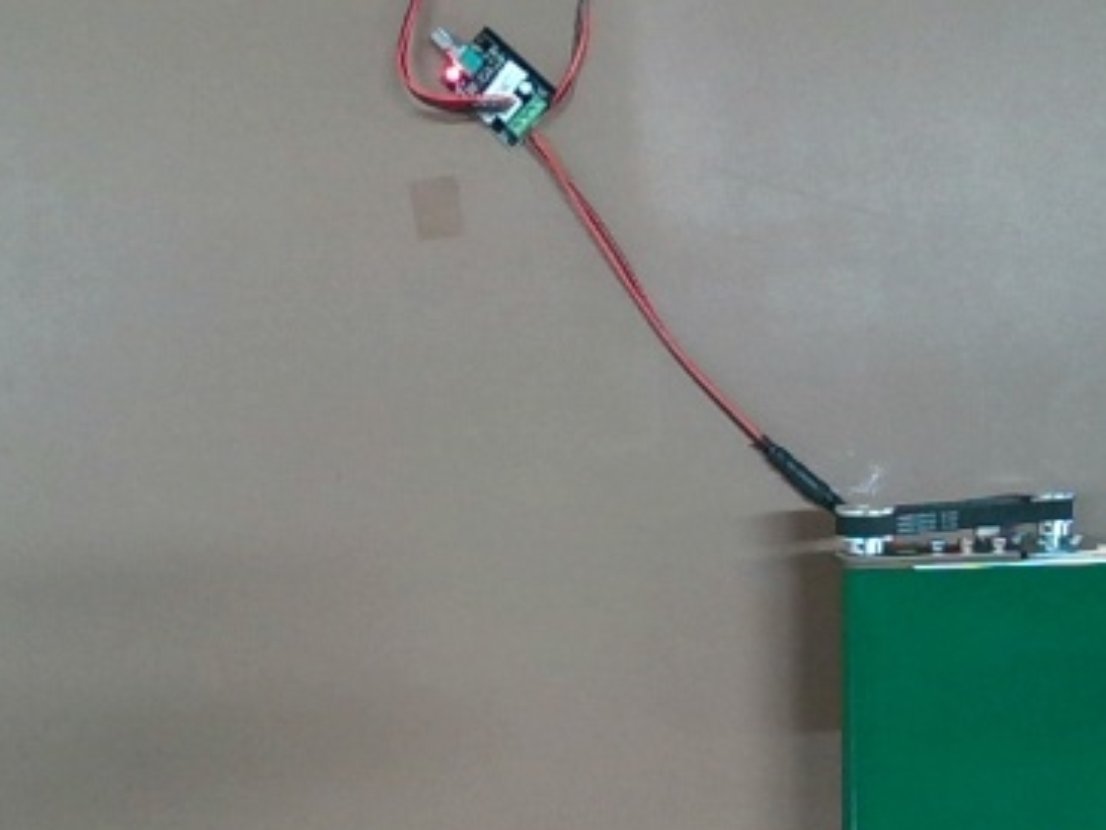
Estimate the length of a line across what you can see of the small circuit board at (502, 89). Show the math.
Actual span ≈ 6.4 cm
Edges: (444, 31), (537, 124)
Apparent span = √((537 - 444)² + (124 - 31)²) = 132 px
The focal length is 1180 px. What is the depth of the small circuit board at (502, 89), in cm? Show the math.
Depth = focal length · actual span / apparent span = 1180 · 6.4 / 132 = 57.2 cm
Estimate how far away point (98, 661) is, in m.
0.615
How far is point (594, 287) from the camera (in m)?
0.592
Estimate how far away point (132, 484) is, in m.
0.604
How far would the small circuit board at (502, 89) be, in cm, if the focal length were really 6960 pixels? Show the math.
Depth = focal length · actual span / apparent span = 6960 · 6.4 / 132 = 337.5 cm
